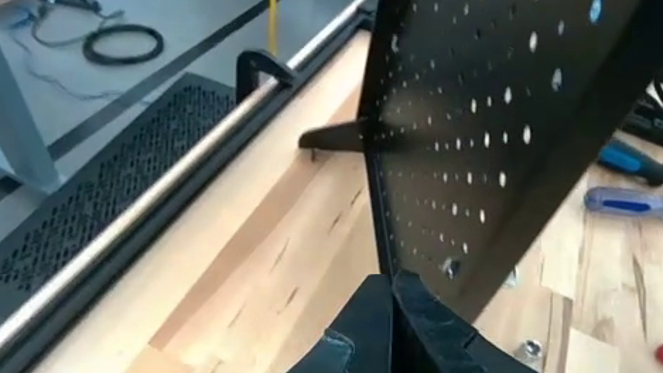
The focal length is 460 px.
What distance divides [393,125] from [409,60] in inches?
2.16

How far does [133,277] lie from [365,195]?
0.23m

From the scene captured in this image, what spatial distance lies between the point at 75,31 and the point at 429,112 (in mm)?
2144

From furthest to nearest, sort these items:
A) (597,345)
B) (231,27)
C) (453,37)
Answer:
(231,27) > (597,345) > (453,37)

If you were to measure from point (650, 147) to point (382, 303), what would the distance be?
2.195 feet

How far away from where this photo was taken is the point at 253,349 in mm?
345

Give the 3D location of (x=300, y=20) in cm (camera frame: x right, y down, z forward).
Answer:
(-14.8, -80.8, 229.9)

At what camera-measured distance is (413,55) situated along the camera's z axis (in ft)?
1.05

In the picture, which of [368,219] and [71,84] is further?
[71,84]

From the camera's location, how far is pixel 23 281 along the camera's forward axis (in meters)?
0.60

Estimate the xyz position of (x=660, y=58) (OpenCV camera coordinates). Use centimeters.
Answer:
(8.4, -3.3, 11.4)

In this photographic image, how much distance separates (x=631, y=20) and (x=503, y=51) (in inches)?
2.79

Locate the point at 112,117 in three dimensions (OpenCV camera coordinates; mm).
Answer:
(-773, -240, 1669)

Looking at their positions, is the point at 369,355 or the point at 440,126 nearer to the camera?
the point at 369,355

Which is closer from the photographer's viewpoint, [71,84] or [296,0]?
[71,84]

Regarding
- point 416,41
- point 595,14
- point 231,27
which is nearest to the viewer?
point 595,14

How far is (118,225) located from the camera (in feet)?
1.30

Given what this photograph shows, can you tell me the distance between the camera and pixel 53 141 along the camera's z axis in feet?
5.11

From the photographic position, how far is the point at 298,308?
1.226ft

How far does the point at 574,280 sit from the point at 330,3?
7.540 feet

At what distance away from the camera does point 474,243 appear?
191mm

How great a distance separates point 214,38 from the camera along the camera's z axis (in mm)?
2088

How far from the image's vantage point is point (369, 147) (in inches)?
17.83
